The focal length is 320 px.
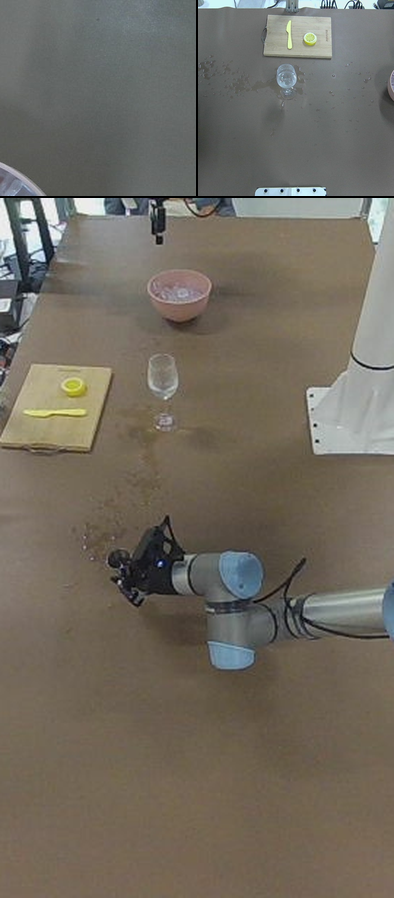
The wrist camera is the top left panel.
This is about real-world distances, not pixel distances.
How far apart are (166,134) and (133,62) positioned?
8.2 cm

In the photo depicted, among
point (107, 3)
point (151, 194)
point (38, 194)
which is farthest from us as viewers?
point (107, 3)

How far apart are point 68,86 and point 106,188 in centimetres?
11.4

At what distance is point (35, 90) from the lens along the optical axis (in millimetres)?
345

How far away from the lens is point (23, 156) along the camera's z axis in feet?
1.107

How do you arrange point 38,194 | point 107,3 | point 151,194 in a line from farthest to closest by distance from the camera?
point 107,3
point 151,194
point 38,194

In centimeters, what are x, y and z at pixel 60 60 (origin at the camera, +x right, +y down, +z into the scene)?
(-4.1, -4.1, 34.9)

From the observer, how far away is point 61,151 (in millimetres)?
338

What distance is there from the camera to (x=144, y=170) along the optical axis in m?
0.336

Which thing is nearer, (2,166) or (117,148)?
(2,166)

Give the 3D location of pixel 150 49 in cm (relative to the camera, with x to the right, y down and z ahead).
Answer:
(5.5, -5.2, 34.9)

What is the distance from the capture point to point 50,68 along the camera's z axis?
348 millimetres

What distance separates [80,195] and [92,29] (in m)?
0.179

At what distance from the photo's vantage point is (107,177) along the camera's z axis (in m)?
0.335

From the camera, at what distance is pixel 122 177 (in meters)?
0.335

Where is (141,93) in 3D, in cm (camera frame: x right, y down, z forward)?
(4.6, -0.4, 34.4)

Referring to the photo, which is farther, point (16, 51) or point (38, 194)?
point (16, 51)

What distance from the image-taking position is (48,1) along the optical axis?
356 mm

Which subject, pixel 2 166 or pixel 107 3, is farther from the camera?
pixel 107 3

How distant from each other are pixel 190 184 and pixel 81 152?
11.2 centimetres

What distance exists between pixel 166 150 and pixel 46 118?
12.8 centimetres

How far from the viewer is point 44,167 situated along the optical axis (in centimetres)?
33.6

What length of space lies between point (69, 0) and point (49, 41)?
0.051 meters
